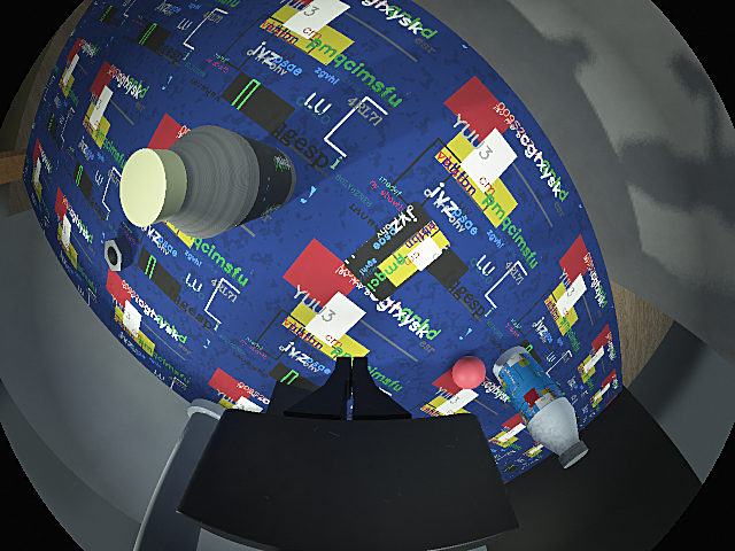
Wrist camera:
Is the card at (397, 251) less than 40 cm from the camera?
yes
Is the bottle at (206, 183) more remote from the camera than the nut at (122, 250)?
no
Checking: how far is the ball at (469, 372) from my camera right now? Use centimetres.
23.6
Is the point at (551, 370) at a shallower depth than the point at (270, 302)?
no
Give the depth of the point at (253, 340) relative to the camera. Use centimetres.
24.7
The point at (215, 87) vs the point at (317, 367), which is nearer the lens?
point at (215, 87)
